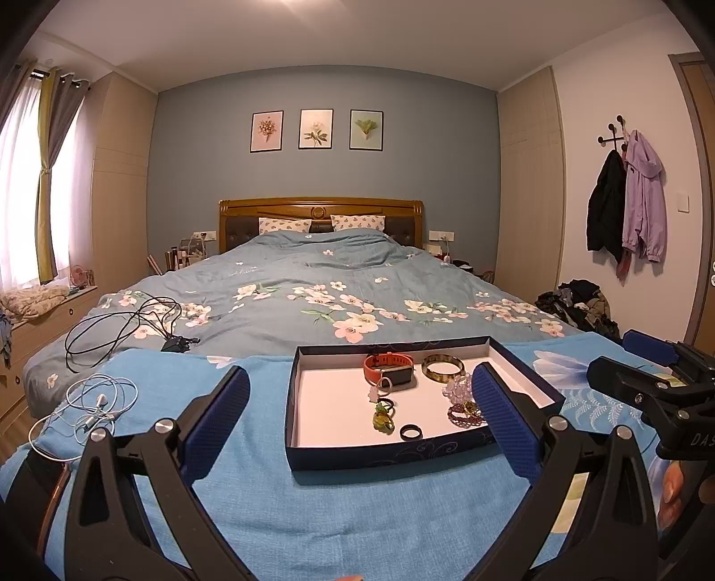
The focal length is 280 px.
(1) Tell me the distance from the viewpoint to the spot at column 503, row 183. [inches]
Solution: Looks like 92.1in.
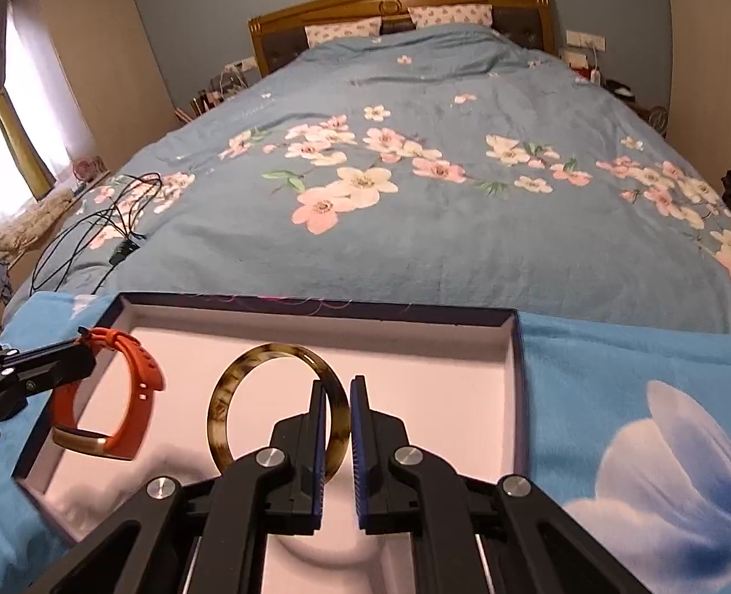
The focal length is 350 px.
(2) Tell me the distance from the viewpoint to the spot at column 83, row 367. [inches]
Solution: Looks like 5.1in.
